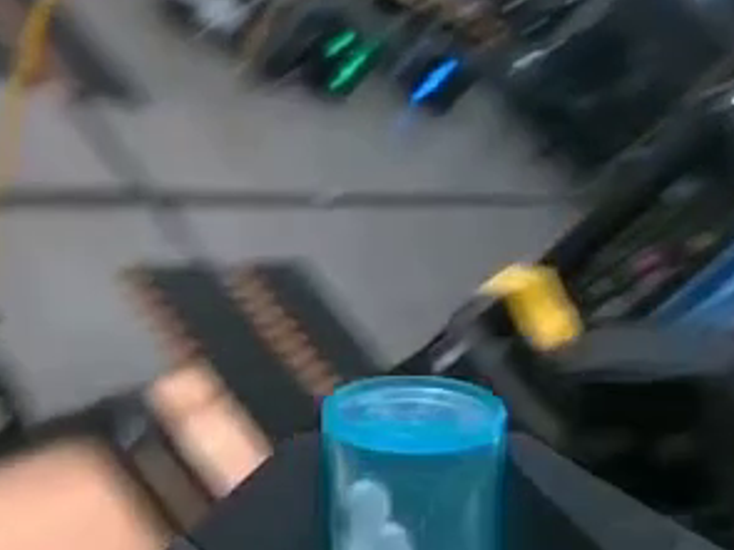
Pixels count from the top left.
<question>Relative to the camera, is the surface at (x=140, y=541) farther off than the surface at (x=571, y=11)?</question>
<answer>no</answer>
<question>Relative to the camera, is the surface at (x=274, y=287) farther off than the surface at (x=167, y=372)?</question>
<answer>yes</answer>
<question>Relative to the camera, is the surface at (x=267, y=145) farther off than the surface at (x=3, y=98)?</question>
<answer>yes</answer>
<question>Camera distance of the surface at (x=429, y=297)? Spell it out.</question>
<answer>three hundred eighty-eight centimetres</answer>
